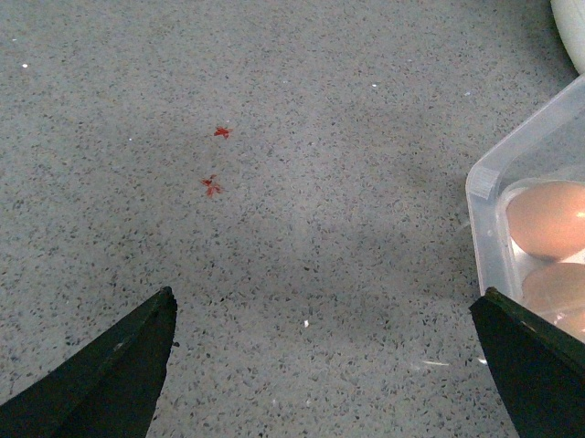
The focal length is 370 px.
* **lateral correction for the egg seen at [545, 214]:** right
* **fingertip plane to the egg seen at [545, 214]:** 8.3 cm
